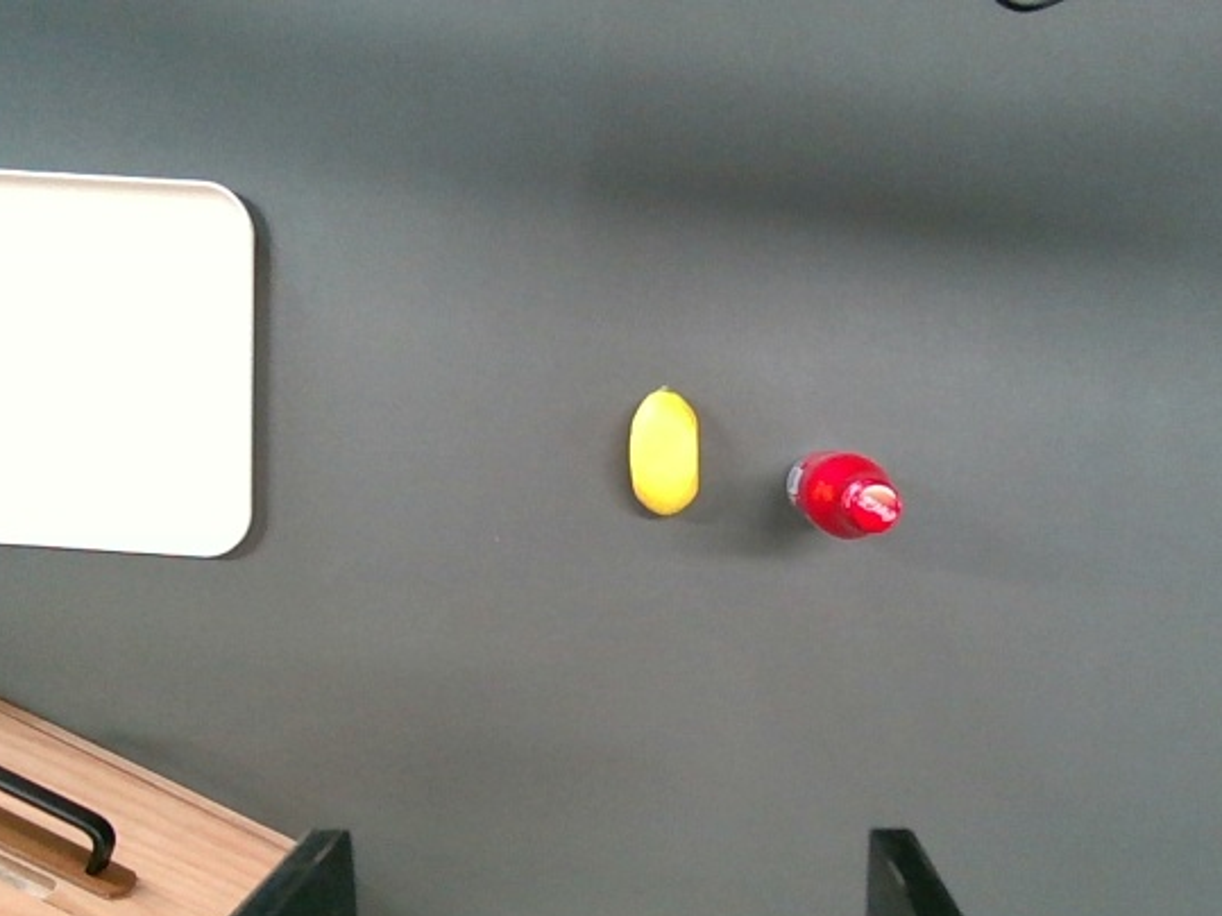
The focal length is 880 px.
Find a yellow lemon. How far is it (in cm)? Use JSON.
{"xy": [663, 452], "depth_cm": 57.6}
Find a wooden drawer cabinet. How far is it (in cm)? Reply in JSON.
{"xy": [57, 885], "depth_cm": 51.2}
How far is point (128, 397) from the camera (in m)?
0.62
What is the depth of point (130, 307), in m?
0.61
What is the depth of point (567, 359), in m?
0.61
